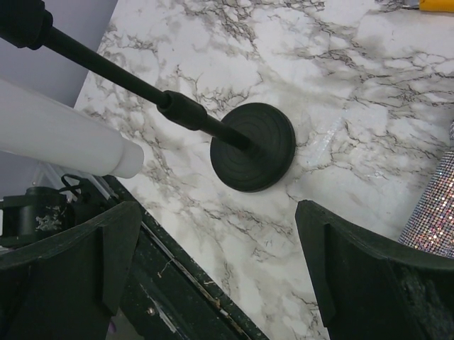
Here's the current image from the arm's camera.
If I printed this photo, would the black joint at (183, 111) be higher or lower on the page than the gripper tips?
higher
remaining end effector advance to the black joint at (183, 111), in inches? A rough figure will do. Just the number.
4
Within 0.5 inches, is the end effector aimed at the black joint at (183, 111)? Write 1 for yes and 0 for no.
0
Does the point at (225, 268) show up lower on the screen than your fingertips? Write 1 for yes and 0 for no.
1
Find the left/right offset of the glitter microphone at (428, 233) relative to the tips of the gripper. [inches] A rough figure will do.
6 right
